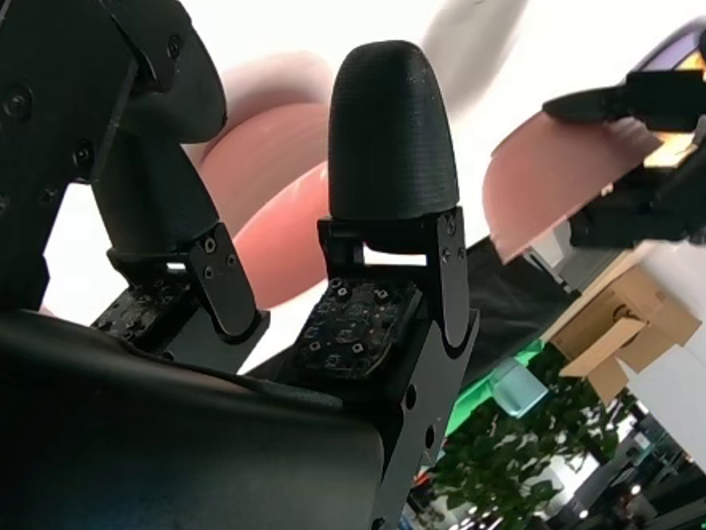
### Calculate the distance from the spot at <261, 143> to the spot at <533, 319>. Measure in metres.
0.934 m

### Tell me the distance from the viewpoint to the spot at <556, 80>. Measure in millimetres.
568 mm

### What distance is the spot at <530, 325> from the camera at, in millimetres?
1142 mm

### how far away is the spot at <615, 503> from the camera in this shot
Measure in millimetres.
4038 mm

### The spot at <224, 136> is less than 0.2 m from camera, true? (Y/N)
N

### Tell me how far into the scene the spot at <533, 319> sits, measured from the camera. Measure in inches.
45.2 in

